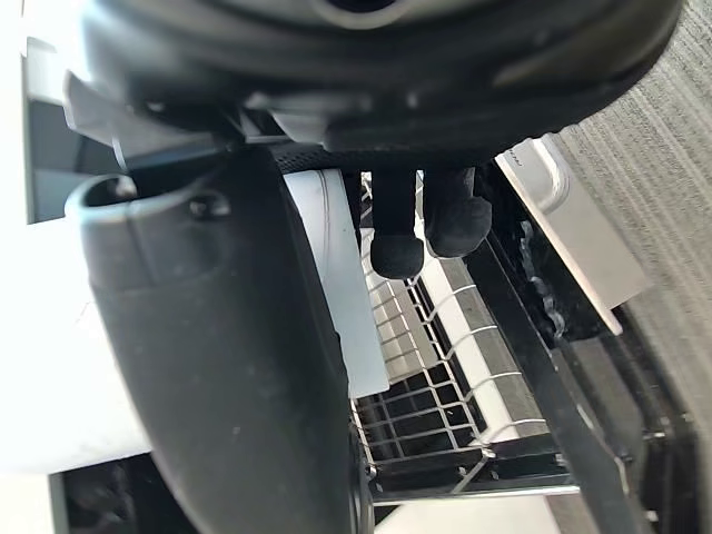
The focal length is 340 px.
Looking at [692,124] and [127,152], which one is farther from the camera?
[692,124]

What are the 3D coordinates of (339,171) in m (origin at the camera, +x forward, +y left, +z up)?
(0.095, 0.006, 0.028)

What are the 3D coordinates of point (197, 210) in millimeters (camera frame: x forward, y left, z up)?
(46, 23, 8)

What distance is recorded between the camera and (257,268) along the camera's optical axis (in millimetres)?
51

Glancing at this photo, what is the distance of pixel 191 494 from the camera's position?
0.175 feet

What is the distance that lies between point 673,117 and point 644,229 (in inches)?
7.58

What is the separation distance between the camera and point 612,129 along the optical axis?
624mm

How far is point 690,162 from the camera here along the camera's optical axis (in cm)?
55.1

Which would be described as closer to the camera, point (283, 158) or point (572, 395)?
point (283, 158)

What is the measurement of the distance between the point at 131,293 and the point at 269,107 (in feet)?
0.106

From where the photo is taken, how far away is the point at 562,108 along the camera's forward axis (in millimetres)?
50

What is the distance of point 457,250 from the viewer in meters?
0.116

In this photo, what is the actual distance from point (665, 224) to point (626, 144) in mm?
159

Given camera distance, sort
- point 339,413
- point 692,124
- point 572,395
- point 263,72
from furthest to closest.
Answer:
point 692,124 > point 572,395 > point 339,413 > point 263,72

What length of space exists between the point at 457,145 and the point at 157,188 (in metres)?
0.051

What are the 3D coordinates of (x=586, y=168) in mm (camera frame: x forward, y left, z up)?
(654, -436, 196)

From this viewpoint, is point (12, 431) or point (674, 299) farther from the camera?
point (674, 299)

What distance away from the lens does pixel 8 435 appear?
81 millimetres

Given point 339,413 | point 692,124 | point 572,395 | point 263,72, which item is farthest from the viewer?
point 692,124

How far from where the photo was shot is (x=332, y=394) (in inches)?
2.48

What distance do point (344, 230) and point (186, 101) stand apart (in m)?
0.050

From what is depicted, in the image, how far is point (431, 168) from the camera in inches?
4.10
